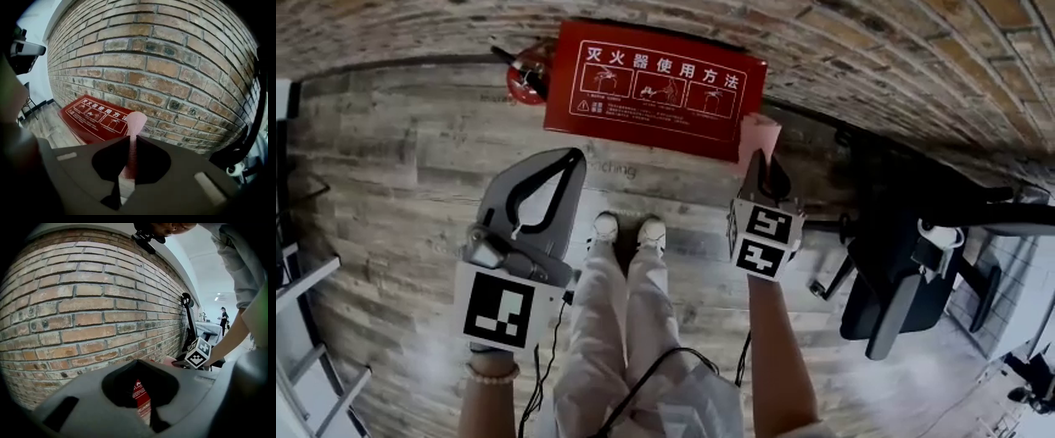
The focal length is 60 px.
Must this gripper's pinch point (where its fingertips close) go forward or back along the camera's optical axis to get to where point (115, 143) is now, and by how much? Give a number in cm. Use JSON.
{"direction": "back", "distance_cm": 3.6}

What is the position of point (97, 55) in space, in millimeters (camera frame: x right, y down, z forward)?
(-169, -226, 218)

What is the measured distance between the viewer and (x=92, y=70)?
26.0cm

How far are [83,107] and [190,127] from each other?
507 millimetres

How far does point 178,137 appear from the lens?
11.21 inches

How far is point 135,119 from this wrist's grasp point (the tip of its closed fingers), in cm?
3.0

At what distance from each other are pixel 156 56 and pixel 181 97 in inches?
6.50

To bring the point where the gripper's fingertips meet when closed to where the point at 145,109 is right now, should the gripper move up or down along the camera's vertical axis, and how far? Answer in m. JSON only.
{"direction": "up", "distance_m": 0.035}

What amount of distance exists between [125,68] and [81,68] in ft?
0.969

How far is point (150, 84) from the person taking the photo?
21.7 cm

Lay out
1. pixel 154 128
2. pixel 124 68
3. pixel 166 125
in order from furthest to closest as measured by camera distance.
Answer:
pixel 154 128 > pixel 166 125 > pixel 124 68

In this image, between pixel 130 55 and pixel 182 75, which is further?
pixel 130 55

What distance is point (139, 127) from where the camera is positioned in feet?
0.362

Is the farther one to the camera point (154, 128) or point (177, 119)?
point (154, 128)

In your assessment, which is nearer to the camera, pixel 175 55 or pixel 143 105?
pixel 175 55

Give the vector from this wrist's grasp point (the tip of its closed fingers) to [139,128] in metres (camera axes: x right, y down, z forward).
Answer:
(0.016, -0.012, 0.003)

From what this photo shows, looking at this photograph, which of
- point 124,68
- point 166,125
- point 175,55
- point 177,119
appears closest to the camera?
point 175,55

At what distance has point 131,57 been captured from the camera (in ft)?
0.631

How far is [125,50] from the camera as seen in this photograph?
18.5 cm

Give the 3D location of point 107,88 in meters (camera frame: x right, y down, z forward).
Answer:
(-0.126, -0.082, 0.281)

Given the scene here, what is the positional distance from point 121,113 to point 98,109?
0.332 feet

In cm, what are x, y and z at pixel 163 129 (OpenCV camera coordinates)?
(14.8, 11.9, 28.8)

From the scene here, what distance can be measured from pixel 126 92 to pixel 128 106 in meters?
0.068

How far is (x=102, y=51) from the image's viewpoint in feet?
0.663

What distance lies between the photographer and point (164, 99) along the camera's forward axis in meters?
0.225

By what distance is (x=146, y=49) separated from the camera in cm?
16.6

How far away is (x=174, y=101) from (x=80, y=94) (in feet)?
1.901
